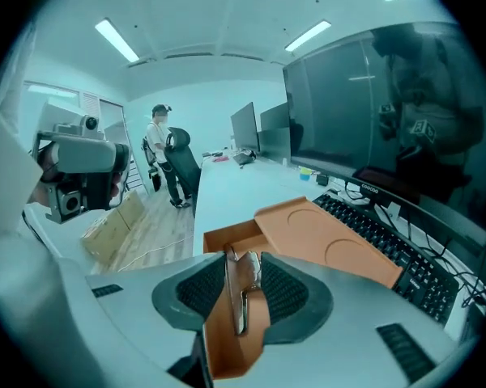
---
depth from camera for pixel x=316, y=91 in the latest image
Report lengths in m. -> 0.250 meters
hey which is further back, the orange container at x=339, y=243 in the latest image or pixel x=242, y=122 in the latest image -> pixel x=242, y=122 in the latest image
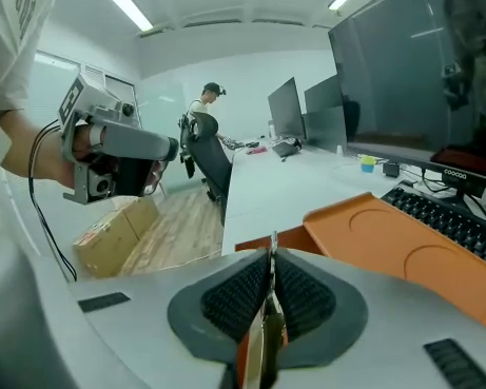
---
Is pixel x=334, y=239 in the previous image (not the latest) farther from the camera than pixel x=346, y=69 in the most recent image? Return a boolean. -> false
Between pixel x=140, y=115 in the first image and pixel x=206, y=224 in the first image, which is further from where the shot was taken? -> pixel x=140, y=115 in the first image
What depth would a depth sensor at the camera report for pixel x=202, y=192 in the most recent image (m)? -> 3.024 meters
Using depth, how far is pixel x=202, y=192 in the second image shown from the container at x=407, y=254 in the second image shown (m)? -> 3.052 meters
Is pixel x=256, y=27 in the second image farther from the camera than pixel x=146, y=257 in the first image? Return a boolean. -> true
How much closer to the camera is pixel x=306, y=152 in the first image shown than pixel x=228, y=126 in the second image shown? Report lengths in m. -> 2.587 meters
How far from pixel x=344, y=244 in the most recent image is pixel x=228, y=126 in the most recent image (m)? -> 3.153 meters
